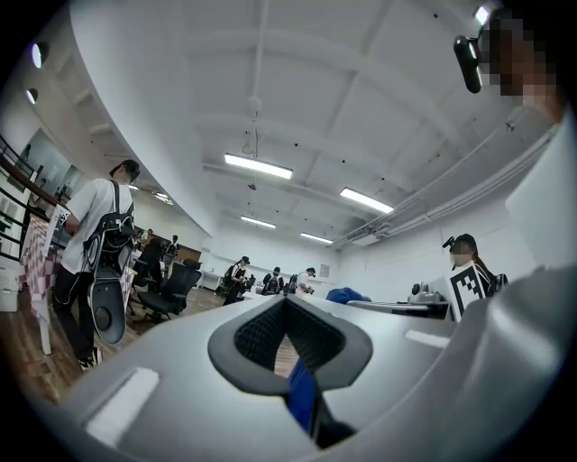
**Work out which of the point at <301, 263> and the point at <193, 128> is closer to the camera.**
The point at <193, 128>.

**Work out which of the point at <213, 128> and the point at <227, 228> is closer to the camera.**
The point at <213, 128>.

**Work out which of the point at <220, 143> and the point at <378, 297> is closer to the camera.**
The point at <220, 143>.

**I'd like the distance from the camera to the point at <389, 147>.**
About 2.0 m.

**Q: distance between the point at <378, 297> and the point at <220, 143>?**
About 5.7 m.

